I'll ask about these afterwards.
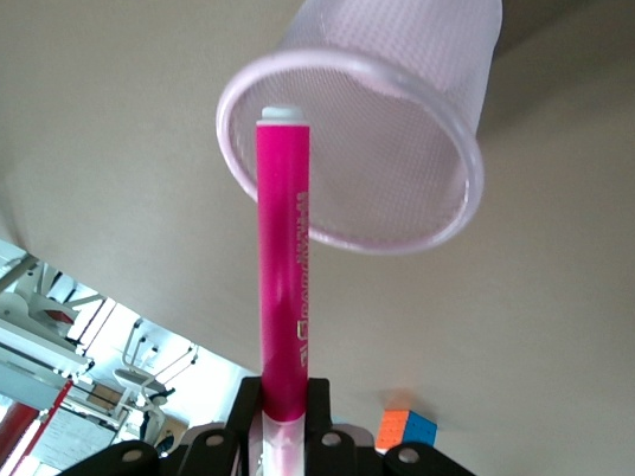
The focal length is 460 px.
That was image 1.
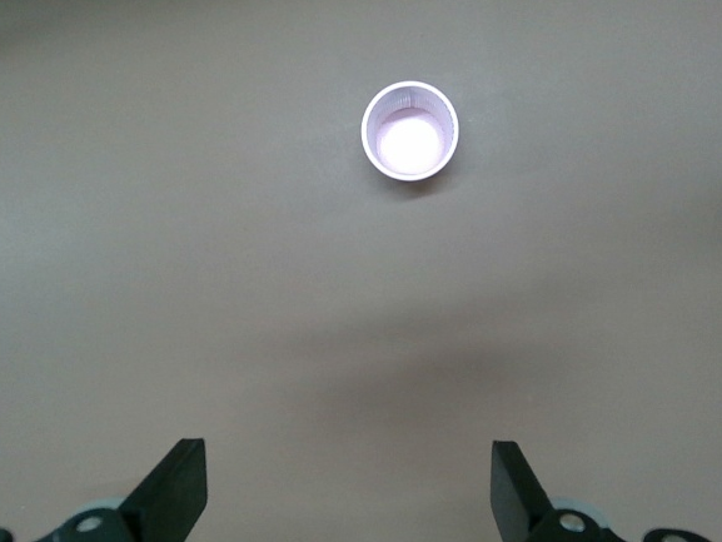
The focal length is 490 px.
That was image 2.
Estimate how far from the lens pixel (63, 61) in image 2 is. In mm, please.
560 mm
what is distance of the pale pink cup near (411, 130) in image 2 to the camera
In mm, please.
531 mm
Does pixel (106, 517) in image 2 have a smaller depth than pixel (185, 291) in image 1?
yes
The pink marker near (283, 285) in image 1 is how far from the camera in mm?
129 mm
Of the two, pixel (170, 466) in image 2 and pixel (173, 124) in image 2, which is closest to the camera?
pixel (170, 466) in image 2
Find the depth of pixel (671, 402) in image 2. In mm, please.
543 mm
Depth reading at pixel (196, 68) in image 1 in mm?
260 mm
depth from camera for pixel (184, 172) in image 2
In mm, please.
564 mm
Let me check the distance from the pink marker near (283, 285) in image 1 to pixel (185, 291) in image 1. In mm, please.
481 mm
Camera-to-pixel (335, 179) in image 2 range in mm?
548 mm
